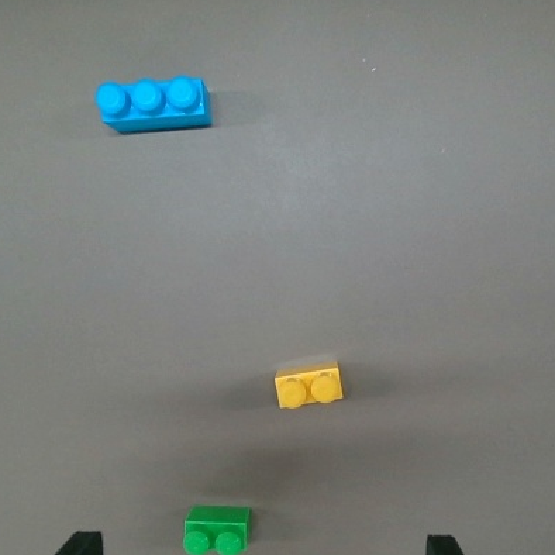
Question: If a level laser beam moves downward across the image from its top, which of the yellow block at pixel (314,383) or the green brick at pixel (214,527) does it cross first?
A: the green brick B: the yellow block
Answer: B

Question: Approaching the yellow block at pixel (314,383) to sweep it apart from the green brick at pixel (214,527): come at it from the right or left, in camera terms?
A: left B: right
Answer: A

Question: If the green brick at pixel (214,527) were exchanged with the yellow block at pixel (314,383), would the green brick at pixel (214,527) have to travel rightward in the camera's view?
A: no B: yes
Answer: B

